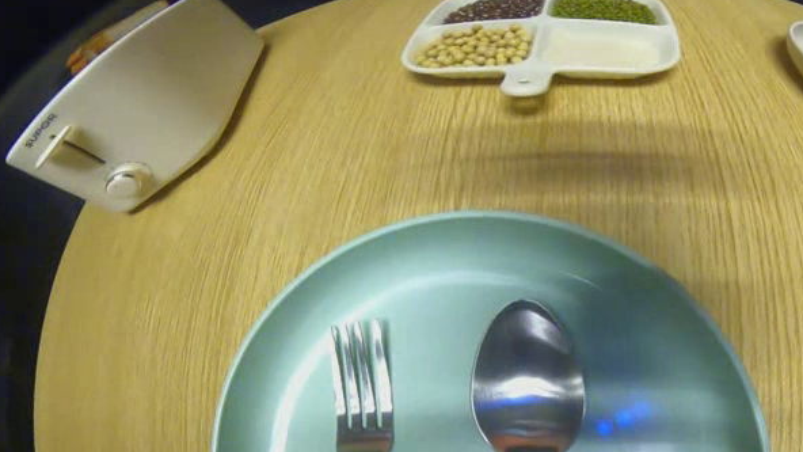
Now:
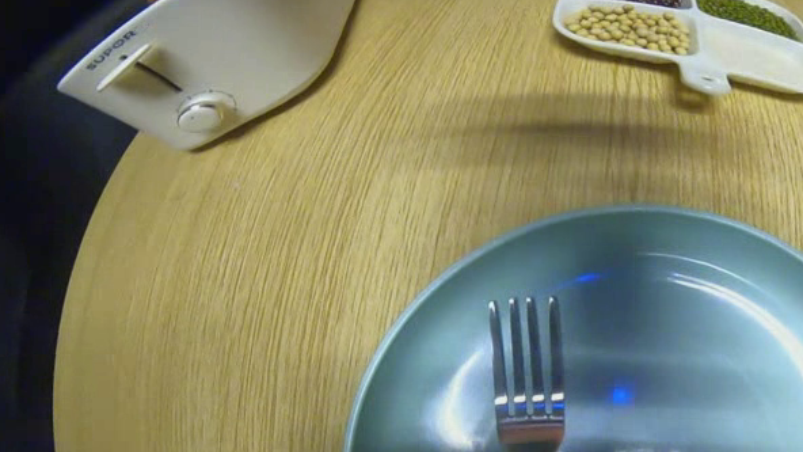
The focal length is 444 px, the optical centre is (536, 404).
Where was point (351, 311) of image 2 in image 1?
[236, 345]
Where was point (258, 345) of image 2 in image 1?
[174, 380]
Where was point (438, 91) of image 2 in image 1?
[306, 141]
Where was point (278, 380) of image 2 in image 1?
[189, 409]
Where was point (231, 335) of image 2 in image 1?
[156, 374]
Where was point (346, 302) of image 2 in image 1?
[232, 337]
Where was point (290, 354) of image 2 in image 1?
[196, 386]
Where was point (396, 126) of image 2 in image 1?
[272, 179]
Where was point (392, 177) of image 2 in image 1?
[266, 225]
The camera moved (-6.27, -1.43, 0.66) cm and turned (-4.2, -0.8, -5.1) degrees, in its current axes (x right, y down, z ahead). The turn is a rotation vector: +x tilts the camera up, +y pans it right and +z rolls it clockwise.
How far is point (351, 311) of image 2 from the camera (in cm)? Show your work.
Same point in image 1: (236, 345)
Lens distortion: too large to triangulate
Depth by eye ≈ 17.3 cm
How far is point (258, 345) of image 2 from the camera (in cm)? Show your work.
Same point in image 1: (174, 380)
Lens distortion: too large to triangulate
Depth by eye ≈ 17.7 cm
